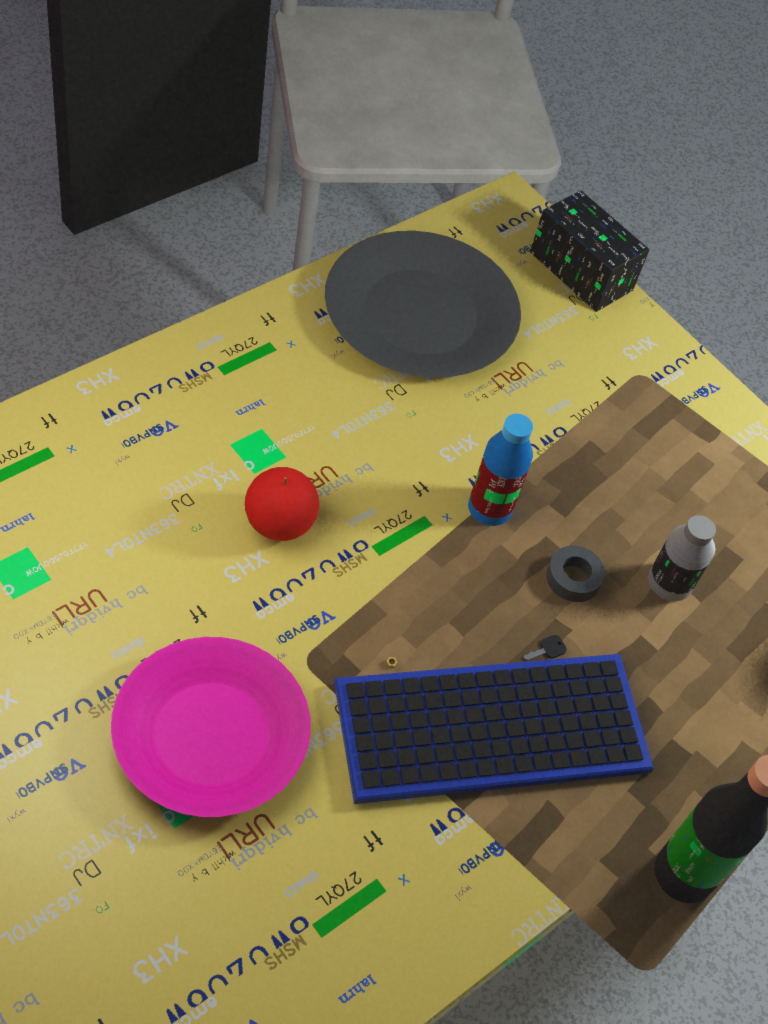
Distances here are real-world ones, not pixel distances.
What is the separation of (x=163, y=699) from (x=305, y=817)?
0.181 meters

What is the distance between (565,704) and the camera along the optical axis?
1398mm

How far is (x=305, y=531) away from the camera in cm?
145.7

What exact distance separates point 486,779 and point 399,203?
67.92 inches

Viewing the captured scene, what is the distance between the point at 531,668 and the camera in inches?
55.77

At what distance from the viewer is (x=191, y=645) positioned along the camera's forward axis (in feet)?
4.503

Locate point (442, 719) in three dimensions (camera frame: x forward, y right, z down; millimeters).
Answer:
(1370, 58, 204)

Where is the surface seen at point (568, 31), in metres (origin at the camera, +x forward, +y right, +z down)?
(3.234, 0.429, -1.116)

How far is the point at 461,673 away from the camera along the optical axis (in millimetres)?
1402

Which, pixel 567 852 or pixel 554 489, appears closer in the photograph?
pixel 567 852

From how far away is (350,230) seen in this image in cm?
275.9

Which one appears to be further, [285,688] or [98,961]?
[285,688]

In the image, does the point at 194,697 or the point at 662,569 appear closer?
the point at 194,697

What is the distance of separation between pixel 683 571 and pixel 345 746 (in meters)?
0.405

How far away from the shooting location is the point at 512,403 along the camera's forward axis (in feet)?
5.378

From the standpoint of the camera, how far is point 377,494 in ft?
5.041

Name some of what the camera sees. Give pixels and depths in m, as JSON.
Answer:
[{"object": "plate", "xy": [210, 726], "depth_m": 1.346}]

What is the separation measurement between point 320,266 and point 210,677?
59.2 centimetres
